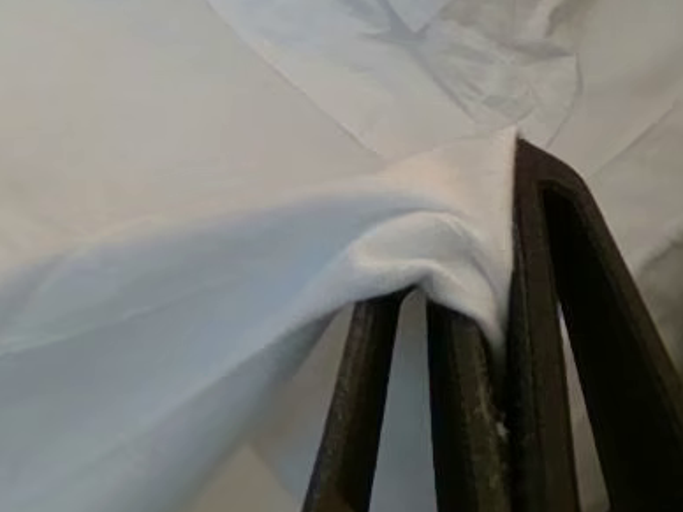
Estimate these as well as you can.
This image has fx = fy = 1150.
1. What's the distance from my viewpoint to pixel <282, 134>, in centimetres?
66.4 centimetres from the camera.
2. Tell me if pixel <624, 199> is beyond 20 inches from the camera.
yep
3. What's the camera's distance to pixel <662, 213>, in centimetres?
About 65.2 centimetres from the camera.
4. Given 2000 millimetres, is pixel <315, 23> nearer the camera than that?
yep
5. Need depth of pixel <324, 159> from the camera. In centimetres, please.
Looks like 65.4 centimetres.
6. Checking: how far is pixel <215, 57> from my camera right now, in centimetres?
I'd estimate 71.3 centimetres.
